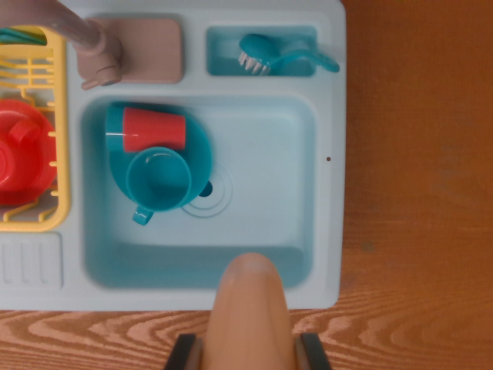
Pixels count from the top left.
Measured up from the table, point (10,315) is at 0.0 cm.
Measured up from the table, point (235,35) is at 7.0 cm.
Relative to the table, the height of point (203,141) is 4.6 cm.
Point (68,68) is 9.6 cm above the table.
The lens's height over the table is 49.7 cm.
